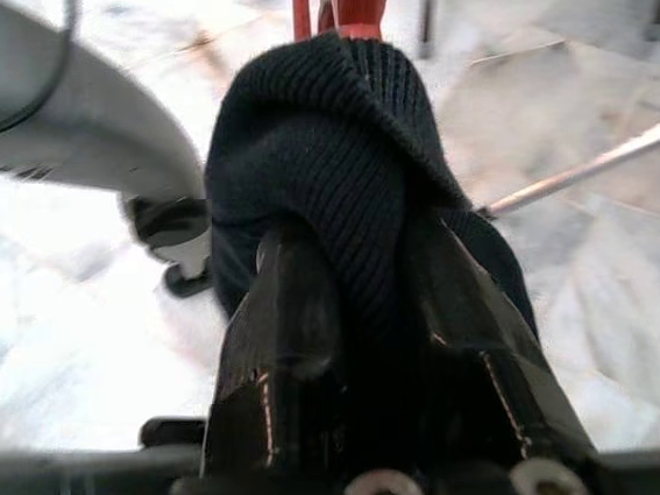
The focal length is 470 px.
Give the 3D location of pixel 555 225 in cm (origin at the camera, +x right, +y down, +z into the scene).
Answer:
(41.3, -4.1, 86.0)

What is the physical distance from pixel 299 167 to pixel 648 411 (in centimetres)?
91.0

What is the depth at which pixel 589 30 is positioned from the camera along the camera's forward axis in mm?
967

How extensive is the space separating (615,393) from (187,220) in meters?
0.738

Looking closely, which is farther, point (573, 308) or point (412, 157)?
point (573, 308)

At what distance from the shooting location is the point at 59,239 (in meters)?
0.884

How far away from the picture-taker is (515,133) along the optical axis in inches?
35.75

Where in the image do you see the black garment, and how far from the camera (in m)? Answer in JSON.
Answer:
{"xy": [324, 126], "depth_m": 0.071}

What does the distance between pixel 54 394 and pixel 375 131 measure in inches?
36.04

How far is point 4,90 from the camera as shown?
217 mm

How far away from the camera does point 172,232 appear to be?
17.69 inches

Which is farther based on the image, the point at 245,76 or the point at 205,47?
the point at 205,47

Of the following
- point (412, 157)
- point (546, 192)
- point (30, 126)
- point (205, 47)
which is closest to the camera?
point (412, 157)

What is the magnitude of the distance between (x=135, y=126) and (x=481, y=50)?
0.853 meters

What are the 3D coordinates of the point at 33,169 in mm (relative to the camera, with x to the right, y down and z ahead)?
(-170, -45, 264)

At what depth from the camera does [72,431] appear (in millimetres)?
777

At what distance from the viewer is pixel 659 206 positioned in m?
0.868

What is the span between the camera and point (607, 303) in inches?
32.27
